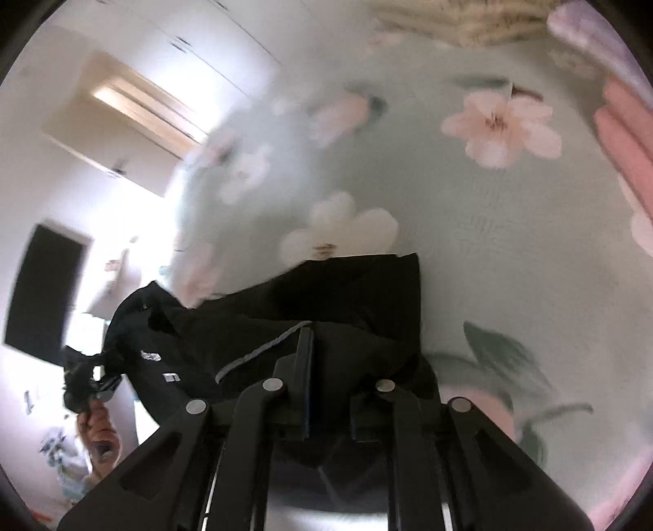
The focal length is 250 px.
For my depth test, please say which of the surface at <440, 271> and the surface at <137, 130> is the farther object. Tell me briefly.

Looks like the surface at <137, 130>.

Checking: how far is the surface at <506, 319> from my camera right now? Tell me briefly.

Depth: 8.1 in.

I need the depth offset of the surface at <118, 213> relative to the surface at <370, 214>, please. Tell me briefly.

Roughly 51.8 in.

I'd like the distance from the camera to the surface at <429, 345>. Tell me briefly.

Roughly 9.6 in.

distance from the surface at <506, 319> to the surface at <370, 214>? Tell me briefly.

Best guess: 9.2 in.

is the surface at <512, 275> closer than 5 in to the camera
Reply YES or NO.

NO

